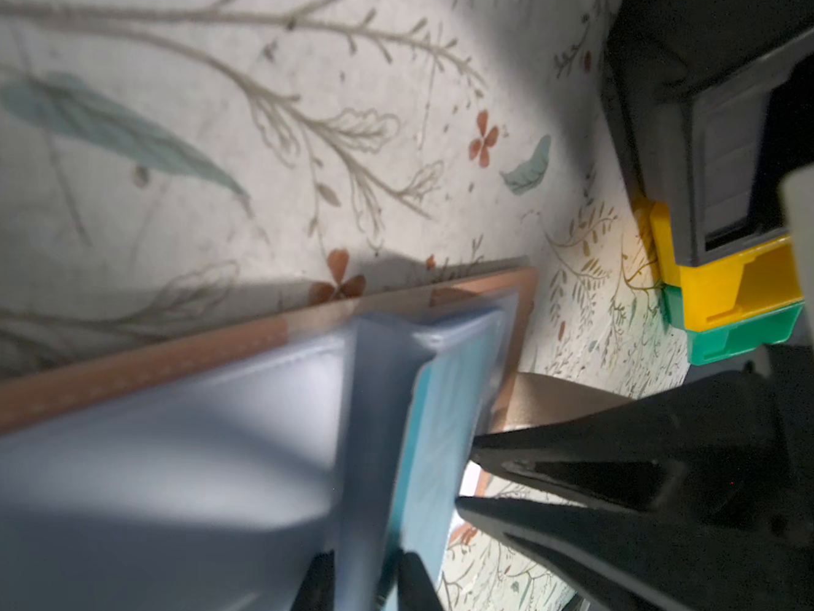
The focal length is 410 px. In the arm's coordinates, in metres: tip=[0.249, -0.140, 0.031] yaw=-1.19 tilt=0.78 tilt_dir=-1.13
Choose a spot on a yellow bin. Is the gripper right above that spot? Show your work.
Yellow bin: pixel (720, 284)
Going straight down, the gripper lands at: (362, 573)
Offset right in the image ~ 0.249 m
Offset up in the image ~ 0.014 m
Image right, in the arm's axes = (cos(yaw), sin(yaw)) = (cos(-1.19), sin(-1.19)) = (0.372, -0.928)
Image up, in the arm's axes = (-sin(yaw), cos(yaw)) = (0.928, 0.372)
Move = offset right * image right + offset up * image up = 0.249 * (0.372, -0.928) + 0.014 * (0.928, 0.372) = (0.106, -0.226) m
New position = tip + move = (0.249, -0.140) + (0.106, -0.226) = (0.355, -0.366) m
Distance to move = sqrt(0.106**2 + (-0.226)**2) = 0.250 m
Lined up (within 0.02 m)? 0.250 >= 0.02, so no
